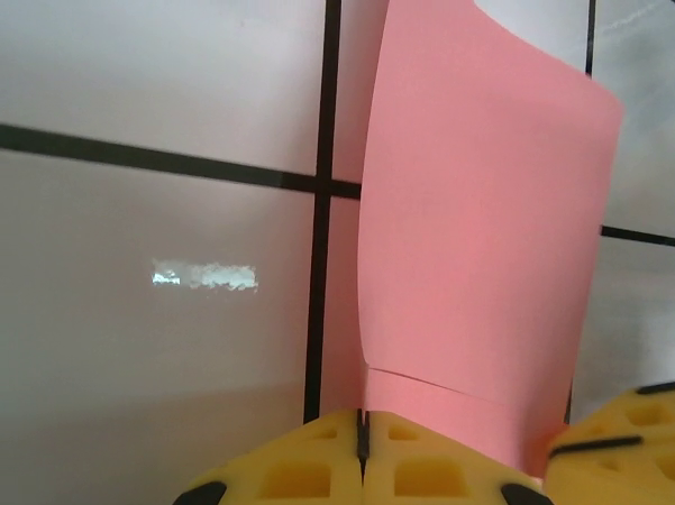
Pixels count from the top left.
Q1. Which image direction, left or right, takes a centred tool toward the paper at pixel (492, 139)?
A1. right

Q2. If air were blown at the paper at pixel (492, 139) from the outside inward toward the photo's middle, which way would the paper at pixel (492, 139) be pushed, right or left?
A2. left

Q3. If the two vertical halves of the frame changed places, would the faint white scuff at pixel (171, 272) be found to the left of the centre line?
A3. no

